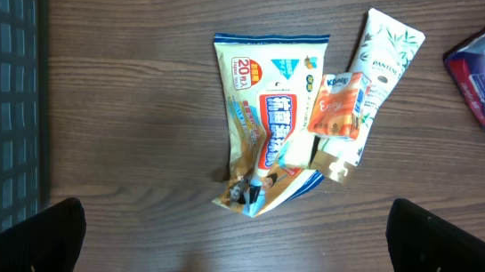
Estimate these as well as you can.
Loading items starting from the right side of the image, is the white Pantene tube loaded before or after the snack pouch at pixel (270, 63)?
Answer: before
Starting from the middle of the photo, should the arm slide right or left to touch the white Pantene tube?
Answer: right
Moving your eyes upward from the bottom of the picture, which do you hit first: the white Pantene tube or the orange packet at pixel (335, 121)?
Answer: the orange packet
